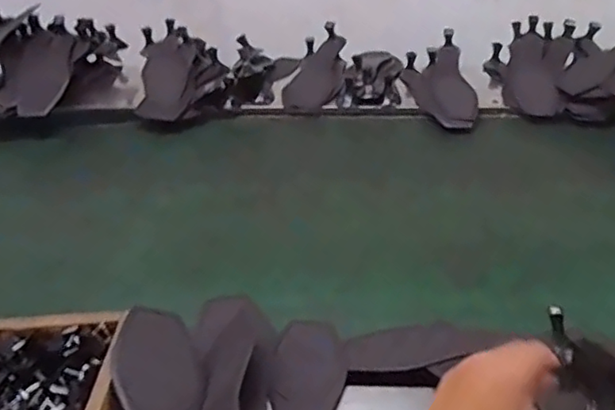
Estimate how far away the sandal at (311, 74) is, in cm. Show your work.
Edge pixels: (343, 36), (292, 114)
Actual size ≈ 18.5 cm
Size in pixels = √((343 − 292)² + (114 − 36)²) = 93 px
Focal length ≈ 590 px
Depth = focal length × actual size ÷ size in pixels = 590 × 18.5 ÷ 93 = 117.4 cm
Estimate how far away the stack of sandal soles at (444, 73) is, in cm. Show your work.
Edge pixels: (427, 48), (458, 132)
Actual size ≈ 16.9 cm
Size in pixels = √((458 − 427)² + (132 − 48)²) = 90 px
Depth = focal length × actual size ÷ size in pixels = 590 × 16.9 ÷ 90 = 110.8 cm
